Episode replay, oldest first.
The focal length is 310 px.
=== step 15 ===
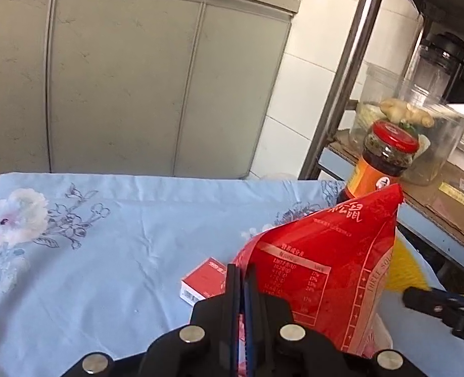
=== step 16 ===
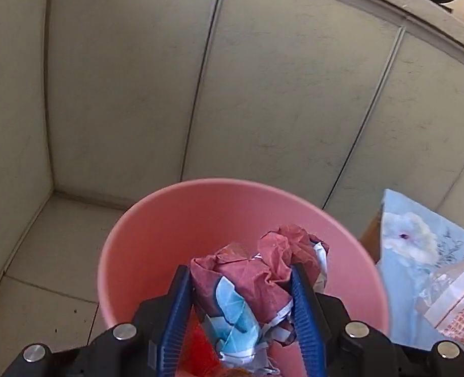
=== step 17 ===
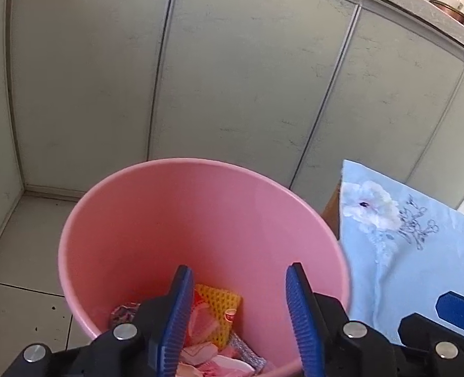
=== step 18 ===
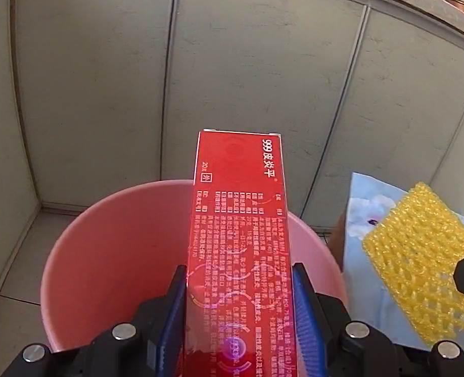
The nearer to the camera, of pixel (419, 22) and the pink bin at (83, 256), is the pink bin at (83, 256).
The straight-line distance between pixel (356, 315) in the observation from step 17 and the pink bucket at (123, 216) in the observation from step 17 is 220 millimetres.
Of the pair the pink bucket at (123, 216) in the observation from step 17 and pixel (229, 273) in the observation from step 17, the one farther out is pixel (229, 273) in the observation from step 17.
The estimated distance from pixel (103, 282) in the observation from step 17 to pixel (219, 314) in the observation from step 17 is 155 millimetres.
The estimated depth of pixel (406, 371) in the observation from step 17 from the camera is 61 millimetres.
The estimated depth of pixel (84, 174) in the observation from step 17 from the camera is 774 millimetres.
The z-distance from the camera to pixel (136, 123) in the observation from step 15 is 798 millimetres.
